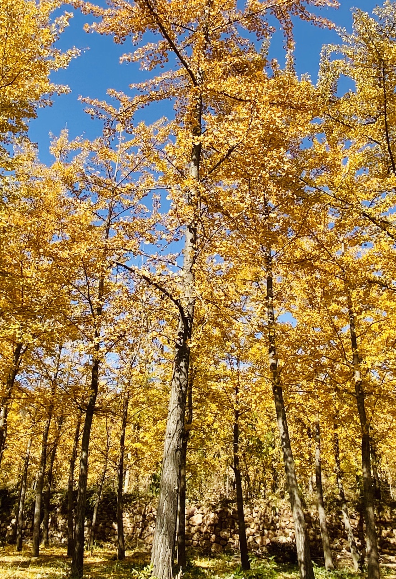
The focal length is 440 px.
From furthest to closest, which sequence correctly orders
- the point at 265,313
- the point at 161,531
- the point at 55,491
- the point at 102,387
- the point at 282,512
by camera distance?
the point at 55,491, the point at 282,512, the point at 102,387, the point at 265,313, the point at 161,531

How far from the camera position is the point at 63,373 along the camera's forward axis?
1190 cm

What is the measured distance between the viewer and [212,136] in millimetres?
6546

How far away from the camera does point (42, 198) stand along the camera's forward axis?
11058 millimetres

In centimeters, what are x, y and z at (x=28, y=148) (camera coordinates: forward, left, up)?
(1196, 500, 417)

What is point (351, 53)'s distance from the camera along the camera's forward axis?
10009mm

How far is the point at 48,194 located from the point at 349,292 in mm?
8113

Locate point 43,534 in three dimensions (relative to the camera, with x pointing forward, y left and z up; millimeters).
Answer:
(25812, 8705, -13309)

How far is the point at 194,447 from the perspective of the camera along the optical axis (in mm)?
16386

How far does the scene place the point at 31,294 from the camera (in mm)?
9179

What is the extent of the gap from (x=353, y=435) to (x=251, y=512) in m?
10.7

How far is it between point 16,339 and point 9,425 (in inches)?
499

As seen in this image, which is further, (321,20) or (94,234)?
(94,234)

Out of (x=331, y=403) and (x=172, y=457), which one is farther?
(x=331, y=403)

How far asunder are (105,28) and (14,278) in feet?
16.6

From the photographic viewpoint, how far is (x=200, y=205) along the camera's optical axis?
24.1ft

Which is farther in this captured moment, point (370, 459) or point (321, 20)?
point (370, 459)

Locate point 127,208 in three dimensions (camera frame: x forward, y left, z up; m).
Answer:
(11.05, 1.84, 2.15)

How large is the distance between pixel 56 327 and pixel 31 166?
634 centimetres

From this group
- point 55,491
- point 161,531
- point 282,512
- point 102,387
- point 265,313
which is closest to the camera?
point 161,531

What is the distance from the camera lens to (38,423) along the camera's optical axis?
15374 millimetres

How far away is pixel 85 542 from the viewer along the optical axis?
2811 centimetres

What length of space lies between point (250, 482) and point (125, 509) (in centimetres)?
814
